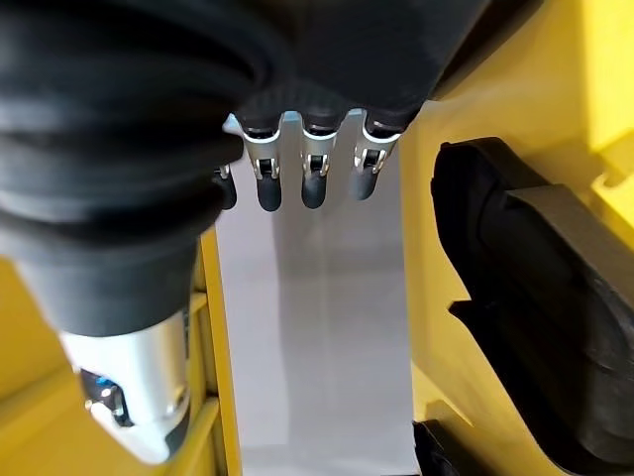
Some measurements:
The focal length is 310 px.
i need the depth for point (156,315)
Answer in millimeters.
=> 65 mm
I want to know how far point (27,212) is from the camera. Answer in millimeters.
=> 50 mm
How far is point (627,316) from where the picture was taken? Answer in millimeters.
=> 148 mm
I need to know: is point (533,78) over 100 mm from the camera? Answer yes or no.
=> yes
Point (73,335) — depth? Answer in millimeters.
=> 63 mm
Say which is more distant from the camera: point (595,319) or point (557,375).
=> point (557,375)
